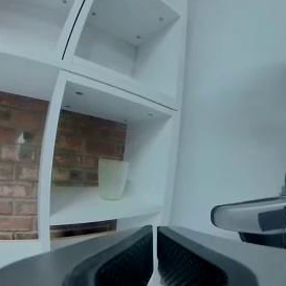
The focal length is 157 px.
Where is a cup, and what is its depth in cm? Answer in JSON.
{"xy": [113, 178], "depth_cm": 36.0}
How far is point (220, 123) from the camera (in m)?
0.498
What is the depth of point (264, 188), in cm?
37.6
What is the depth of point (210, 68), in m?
0.543
